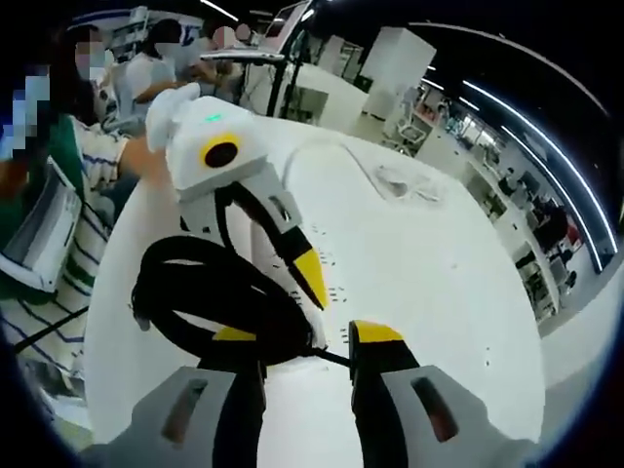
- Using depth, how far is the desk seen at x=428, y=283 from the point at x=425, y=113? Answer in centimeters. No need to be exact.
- The vector from the desk seen at x=428, y=283 to the point at x=425, y=113 has a length of 423 cm.
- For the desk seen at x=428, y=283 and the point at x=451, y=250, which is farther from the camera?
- Of the desk seen at x=428, y=283 and the point at x=451, y=250, the one farther from the camera is the point at x=451, y=250.
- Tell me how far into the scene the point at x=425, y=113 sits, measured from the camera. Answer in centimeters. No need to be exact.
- Relative to the camera, the point at x=425, y=113 sits at a depth of 308 cm.
